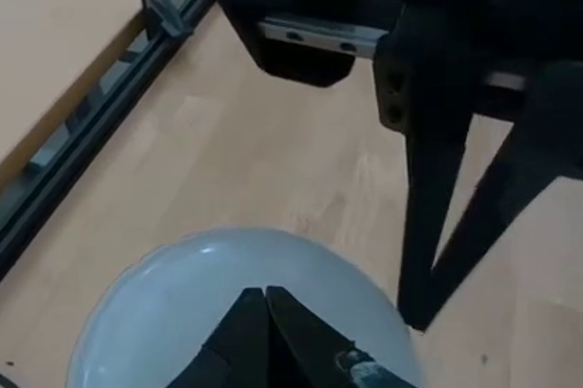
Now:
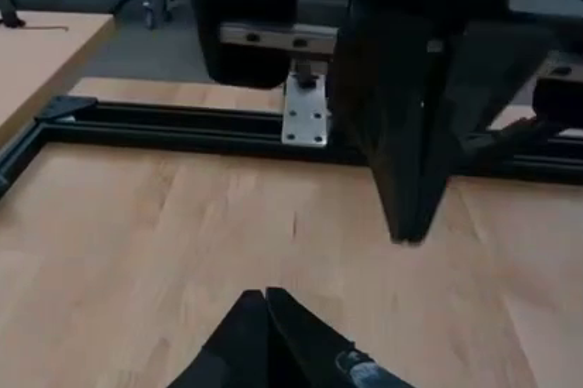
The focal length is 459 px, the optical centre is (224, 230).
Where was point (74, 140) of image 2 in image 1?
out of view
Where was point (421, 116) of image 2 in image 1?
moved
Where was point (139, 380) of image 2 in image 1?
[316, 227]
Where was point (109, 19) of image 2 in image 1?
out of view
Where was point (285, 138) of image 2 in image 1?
hidden
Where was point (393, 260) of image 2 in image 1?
hidden
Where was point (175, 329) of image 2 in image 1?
[350, 190]
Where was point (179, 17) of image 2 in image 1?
out of view
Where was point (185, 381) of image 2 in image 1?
on the gripper
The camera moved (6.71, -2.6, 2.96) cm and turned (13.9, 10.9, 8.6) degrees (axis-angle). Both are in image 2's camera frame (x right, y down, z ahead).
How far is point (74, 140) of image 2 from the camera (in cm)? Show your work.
In image 1: out of view, so can't triangulate
Depth ≈ 53.3 cm
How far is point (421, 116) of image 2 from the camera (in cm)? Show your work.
In image 1: it moved, so can't triangulate
Depth ≈ 16.9 cm
